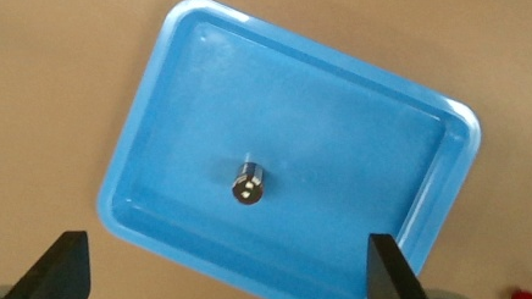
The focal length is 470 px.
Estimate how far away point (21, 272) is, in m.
0.528
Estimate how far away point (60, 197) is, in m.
0.516
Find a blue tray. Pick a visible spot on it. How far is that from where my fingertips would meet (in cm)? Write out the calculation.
Where the fingertips would meet: at (228, 259), depth ≈ 16.4 cm
Blue tray: at (364, 151), depth ≈ 49.7 cm
Ahead = object depth − fingertip depth = 49.7 − 16.4 = 33.3 cm
Right of the fingertips ≈ 12.2 cm
Down from the fingertips ≈ 1.2 cm
Distance = √(ahead² + right² + down²) = √(33.3² + 12.2² + 1.2²) = 35.5 cm
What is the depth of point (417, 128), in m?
0.492
